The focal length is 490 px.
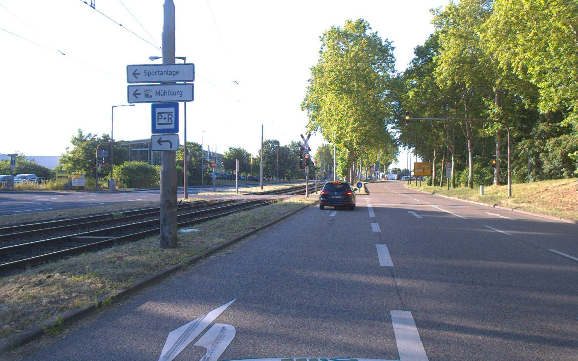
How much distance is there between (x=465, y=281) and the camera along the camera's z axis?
296 inches

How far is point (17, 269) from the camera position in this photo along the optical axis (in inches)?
328

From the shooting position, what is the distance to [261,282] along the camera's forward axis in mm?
7353

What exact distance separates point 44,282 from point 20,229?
10643 millimetres

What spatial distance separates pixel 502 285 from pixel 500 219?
13287mm

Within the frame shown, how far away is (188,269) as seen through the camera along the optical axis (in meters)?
8.06

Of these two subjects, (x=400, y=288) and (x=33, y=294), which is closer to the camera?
(x=33, y=294)

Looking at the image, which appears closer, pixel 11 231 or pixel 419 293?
pixel 419 293

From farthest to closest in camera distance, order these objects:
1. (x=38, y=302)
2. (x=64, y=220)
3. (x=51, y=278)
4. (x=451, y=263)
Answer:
(x=64, y=220) > (x=451, y=263) > (x=51, y=278) > (x=38, y=302)

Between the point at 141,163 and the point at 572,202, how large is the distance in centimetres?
5954

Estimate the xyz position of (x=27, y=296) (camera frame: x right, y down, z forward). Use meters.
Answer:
(-3.05, 1.30, 5.56)

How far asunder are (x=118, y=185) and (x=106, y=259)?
201 ft

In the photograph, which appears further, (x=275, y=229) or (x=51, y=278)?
(x=275, y=229)

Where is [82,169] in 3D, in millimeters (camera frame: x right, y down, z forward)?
(-26099, -942, 59996)

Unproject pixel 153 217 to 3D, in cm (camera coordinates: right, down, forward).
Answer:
(-611, 164, 2110)

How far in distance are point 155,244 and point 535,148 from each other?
42.3 m

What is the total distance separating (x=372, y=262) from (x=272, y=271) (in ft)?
6.92

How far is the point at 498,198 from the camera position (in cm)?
3345

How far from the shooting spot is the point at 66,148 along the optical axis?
60927 mm

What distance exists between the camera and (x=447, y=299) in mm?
6369

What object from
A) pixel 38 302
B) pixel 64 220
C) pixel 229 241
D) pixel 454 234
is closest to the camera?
pixel 38 302

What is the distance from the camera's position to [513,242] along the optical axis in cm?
1239

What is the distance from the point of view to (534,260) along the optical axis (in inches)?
374
